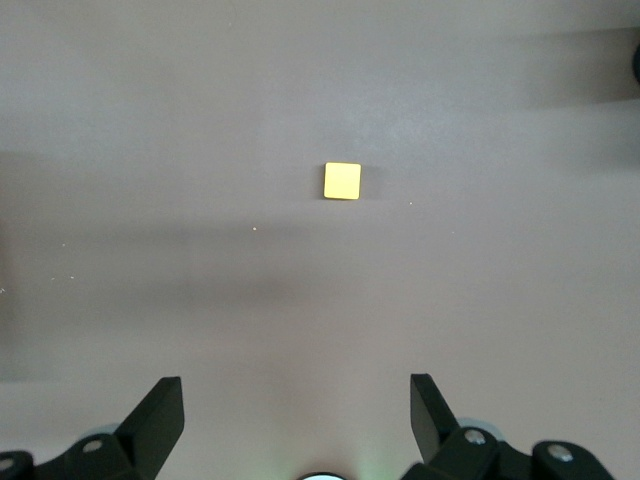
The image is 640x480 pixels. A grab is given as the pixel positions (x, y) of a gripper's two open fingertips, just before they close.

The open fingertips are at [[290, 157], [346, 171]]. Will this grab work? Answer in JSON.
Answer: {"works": false, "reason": "finger_hits_object"}

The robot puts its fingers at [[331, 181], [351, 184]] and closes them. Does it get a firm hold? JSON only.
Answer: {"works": false, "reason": "too_narrow"}

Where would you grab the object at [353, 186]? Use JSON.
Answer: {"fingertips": [[318, 180], [364, 181]]}

